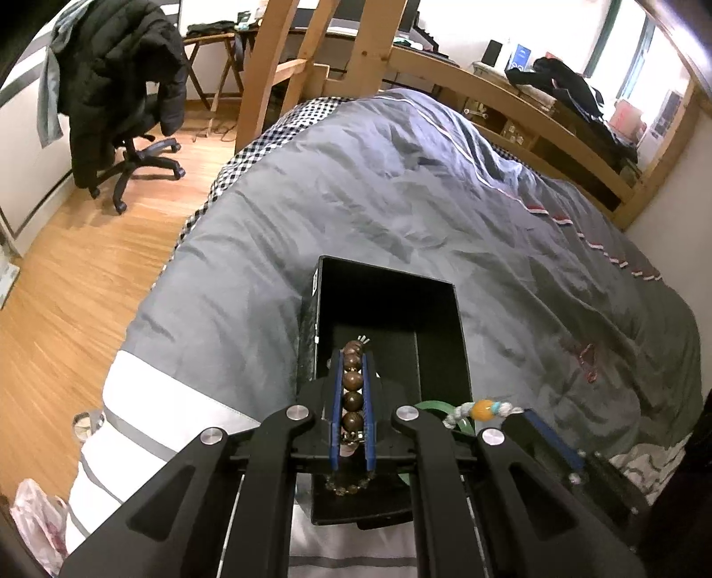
**Question:** What distance separates the rumpled grey duvet at 401,186 from the camera (mm)? No need to be exact.
**Answer:** 328 millimeters

**Question:** quick q: pixel 132,204 under 2300 millimeters from the cam? Return a boolean.
**Answer:** true

**Question:** Where along the depth axis is the open black box at 386,284, counting from the camera (mm)? No need to be exact.
**Answer:** 218 millimeters

**Question:** Quick one: depth of pixel 181,304 (mm)? No need to be exact.
**Answer:** 169 millimeters

**Question:** camera distance: pixel 300,106 less than pixel 519,353? Return a boolean.
**Answer:** false

